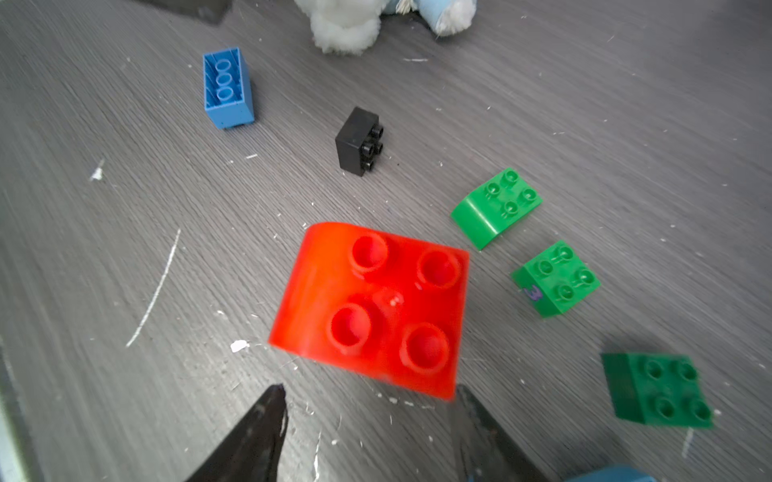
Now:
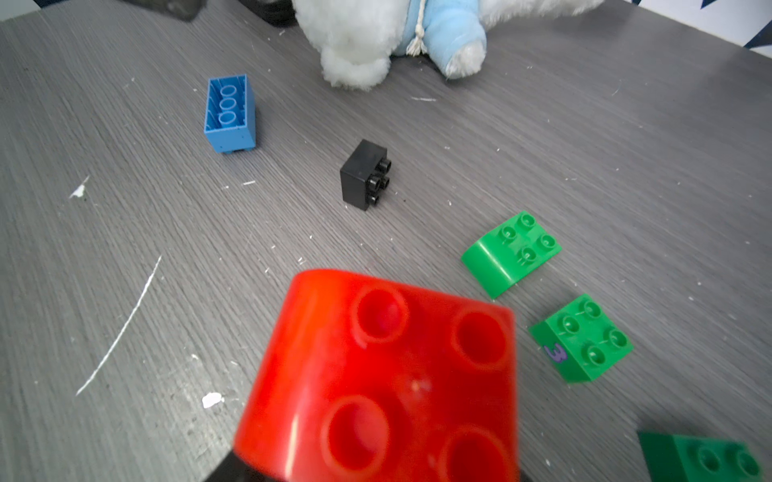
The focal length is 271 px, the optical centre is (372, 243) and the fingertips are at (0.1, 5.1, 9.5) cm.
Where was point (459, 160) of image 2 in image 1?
[450, 121]
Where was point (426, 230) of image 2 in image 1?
[418, 191]
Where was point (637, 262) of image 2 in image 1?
[616, 209]
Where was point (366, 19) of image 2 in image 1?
out of view
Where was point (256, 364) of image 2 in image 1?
[273, 313]
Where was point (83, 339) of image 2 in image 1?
[124, 303]
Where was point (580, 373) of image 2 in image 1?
[552, 308]
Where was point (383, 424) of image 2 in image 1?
[367, 321]
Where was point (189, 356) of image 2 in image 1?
[216, 312]
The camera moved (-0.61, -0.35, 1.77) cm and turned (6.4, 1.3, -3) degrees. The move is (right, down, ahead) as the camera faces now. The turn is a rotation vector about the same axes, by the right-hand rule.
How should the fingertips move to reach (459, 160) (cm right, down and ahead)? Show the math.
Same point in image 1: (450, 121)
Lens distortion: small
Corrected for the turn = (450, 121) rotated by (-6.4, -1.3, 3) degrees = (446, 160)
Disparity in x = 446 - 459 = -13 px
Pixels from centre = 446 - 372 = 74 px
Depth = (focal length * move right - pixels from centre * move ahead) / disparity = (271 * (-0.61) - 74 * 1.77) / (-13) = (-165.31 - 130.98) / (-13) = -296.29 / (-13) = 22.8 cm
Right of the camera ~ 7.3 cm
Down from the camera ~ -6.5 cm
Offset = (right, down, depth) - fingertips = (7.3, -6.5, 22.8) - (0.1, 5.1, 9.5) = (7.2, -11.6, 13.3) cm
Between the fingers? no
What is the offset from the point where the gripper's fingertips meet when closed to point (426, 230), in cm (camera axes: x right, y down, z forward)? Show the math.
Same point in image 1: (418, 191)
Lens distortion: small
Corrected for the turn = (418, 191) rotated by (-6.4, -1.3, 3) degrees = (413, 224)
Disparity in x = 413 - 426 = -13 px
Pixels from centre = 413 - 372 = 41 px
Depth = (focal length * move right - pixels from centre * move ahead) / disparity = (271 * (-0.61) - 41 * 1.77) / (-13) = (-165.31 - 72.57) / (-13) = -237.88 / (-13) = 18.3 cm
Right of the camera = (x - centre x) * depth / focal length = (426 - 372) * 18.3 / 271 = 3.6 cm
Down from the camera = (y - centre y) * depth / focal length = (230 - 243) * 18.3 / 271 = -0.9 cm
Offset = (right, down, depth) - fingertips = (3.6, -0.9, 18.3) - (0.1, 5.1, 9.5) = (3.5, -6.0, 8.8) cm
Between the fingers? no
